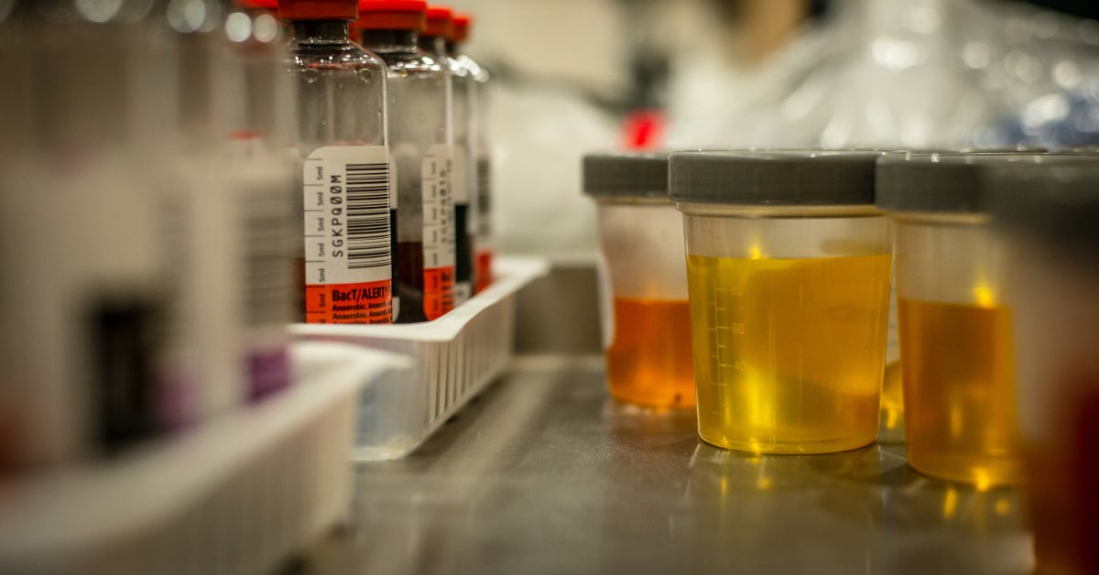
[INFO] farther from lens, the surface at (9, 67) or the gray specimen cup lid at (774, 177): gray specimen cup lid at (774, 177)
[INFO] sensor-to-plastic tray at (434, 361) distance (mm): 555
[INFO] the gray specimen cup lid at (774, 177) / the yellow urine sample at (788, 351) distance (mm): 59
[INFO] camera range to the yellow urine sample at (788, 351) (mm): 518
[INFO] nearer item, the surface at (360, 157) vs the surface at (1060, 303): surface at (1060, 303)
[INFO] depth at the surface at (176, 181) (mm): 396
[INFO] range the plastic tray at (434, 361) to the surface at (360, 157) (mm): 79
